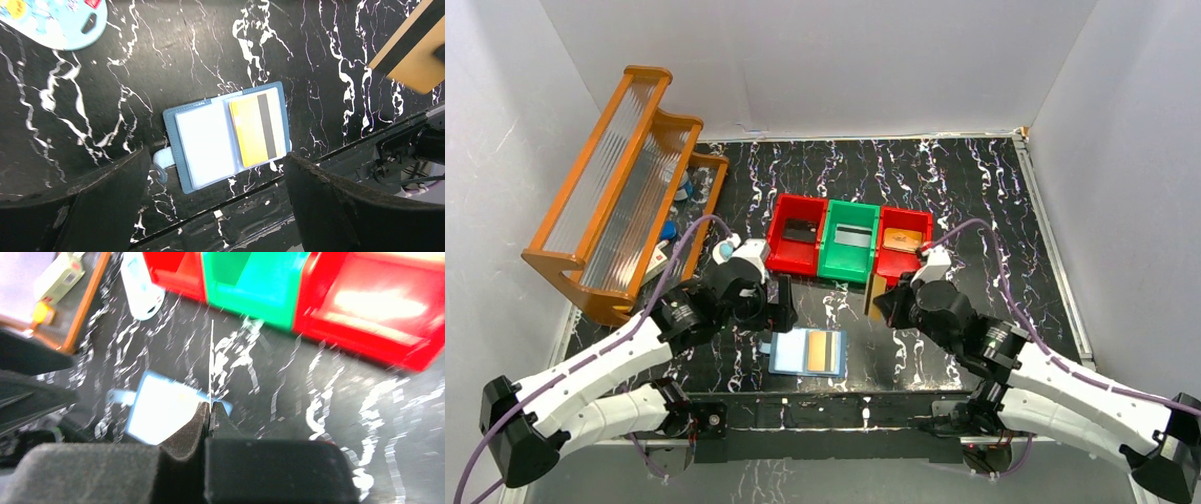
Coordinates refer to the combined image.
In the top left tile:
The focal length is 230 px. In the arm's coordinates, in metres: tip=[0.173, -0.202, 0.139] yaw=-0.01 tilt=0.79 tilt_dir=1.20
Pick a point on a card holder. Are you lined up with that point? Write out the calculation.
Card holder: at (197, 139)
Where the gripper would land if it went straight down: (183, 130)
Gap right in the picture ≈ 0.015 m
Gap up in the picture ≈ -0.011 m
Picture right, in the arm's axes = (cos(yaw), sin(yaw)) = (cos(-0.01), sin(-0.01)) = (1.000, -0.010)
Picture up, in the arm's axes = (-sin(yaw), cos(yaw)) = (0.010, 1.000)
Move = gap right * picture right + gap up * picture up = 0.015 * (1.000, -0.010) + (-0.011) * (0.010, 1.000) = (0.015, -0.011) m
Goal = tip + move = (0.173, -0.202) + (0.015, -0.011) = (0.188, -0.213) m
Distance to move = sqrt(0.015^2 + (-0.011)^2) = 0.019 m
Lined up (within 0.02 m)? 0.019 < 0.02, so yes
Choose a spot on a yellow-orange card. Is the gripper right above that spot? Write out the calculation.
Yellow-orange card: at (251, 131)
Where the gripper would land if it went straight down: (183, 130)
Gap right in the picture ≈ 0.085 m
Gap up in the picture ≈ -0.006 m
Picture right, in the arm's axes = (cos(yaw), sin(yaw)) = (cos(-0.01), sin(-0.01)) = (1.000, -0.010)
Picture up, in the arm's axes = (-sin(yaw), cos(yaw)) = (0.010, 1.000)
Move = gap right * picture right + gap up * picture up = 0.085 * (1.000, -0.010) + (-0.006) * (0.010, 1.000) = (0.085, -0.007) m
Goal = tip + move = (0.173, -0.202) + (0.085, -0.007) = (0.258, -0.209) m
Distance to move = sqrt(0.085^2 + (-0.007)^2) = 0.085 m
Lined up (within 0.02 m)? 0.085 >= 0.02, so no
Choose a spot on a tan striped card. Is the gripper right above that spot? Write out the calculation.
Tan striped card: at (414, 63)
Where the gripper would land if it went straight down: (183, 130)
Gap right in the picture ≈ 0.169 m
Gap up in the picture ≈ 0.066 m
Picture right, in the arm's axes = (cos(yaw), sin(yaw)) = (cos(-0.01), sin(-0.01)) = (1.000, -0.010)
Picture up, in the arm's axes = (-sin(yaw), cos(yaw)) = (0.010, 1.000)
Move = gap right * picture right + gap up * picture up = 0.169 * (1.000, -0.010) + 0.066 * (0.010, 1.000) = (0.170, 0.064) m
Goal = tip + move = (0.173, -0.202) + (0.170, 0.064) = (0.343, -0.138) m
Distance to move = sqrt(0.170^2 + 0.064^2) = 0.182 m
Lined up (within 0.02 m)? 0.182 >= 0.02, so no
